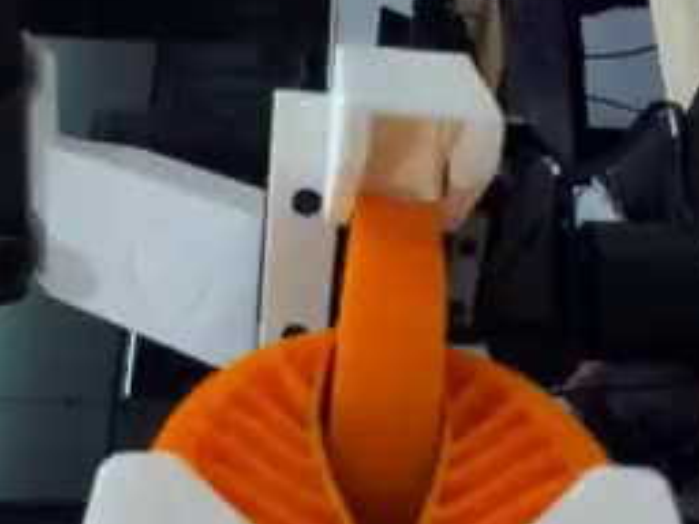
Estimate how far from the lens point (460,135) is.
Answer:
16 cm
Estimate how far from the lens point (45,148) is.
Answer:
30 cm
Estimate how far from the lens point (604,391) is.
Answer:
46 cm
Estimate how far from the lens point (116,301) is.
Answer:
30 cm
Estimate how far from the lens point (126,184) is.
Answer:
29 cm
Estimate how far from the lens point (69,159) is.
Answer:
30 cm
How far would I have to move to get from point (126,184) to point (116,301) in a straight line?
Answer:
4 cm
